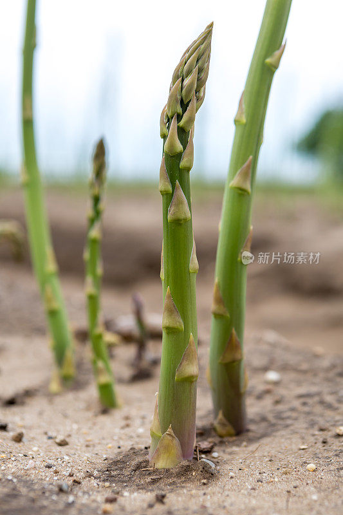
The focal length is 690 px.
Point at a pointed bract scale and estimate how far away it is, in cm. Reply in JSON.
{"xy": [155, 429], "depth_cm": 28.9}
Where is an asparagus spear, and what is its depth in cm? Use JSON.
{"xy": [179, 261], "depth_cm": 27.6}
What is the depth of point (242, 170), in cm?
30.6
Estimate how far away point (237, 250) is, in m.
0.32
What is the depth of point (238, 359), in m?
0.33
